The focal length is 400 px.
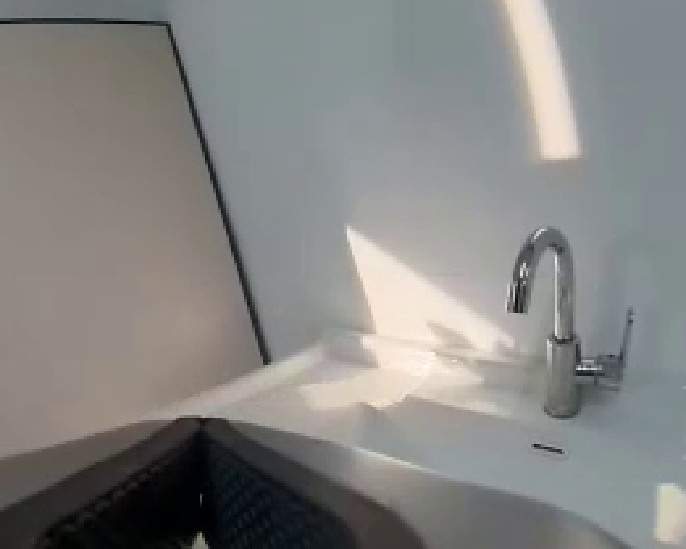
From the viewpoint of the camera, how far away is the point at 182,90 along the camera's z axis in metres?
1.07

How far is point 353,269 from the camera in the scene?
0.85 meters

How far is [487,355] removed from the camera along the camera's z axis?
27.36 inches

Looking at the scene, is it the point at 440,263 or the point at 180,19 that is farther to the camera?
the point at 180,19

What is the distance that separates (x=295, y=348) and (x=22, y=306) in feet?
2.25

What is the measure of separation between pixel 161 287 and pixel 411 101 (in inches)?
28.55

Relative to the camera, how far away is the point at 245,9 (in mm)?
843

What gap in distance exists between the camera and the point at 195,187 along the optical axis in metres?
1.06

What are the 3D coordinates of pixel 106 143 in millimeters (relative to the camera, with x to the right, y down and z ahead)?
(-609, -347, 881)

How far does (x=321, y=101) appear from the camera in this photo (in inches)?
30.99

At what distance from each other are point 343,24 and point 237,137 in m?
0.43

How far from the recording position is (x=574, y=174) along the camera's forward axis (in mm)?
542

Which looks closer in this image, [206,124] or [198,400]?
[198,400]

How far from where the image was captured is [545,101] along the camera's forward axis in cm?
53.6

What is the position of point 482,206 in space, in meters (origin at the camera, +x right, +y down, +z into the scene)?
(0.221, -0.103, 0.641)

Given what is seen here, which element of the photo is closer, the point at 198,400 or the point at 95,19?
the point at 198,400

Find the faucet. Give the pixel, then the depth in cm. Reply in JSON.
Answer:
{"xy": [561, 379], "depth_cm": 55.2}

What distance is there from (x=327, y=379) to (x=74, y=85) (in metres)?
0.99
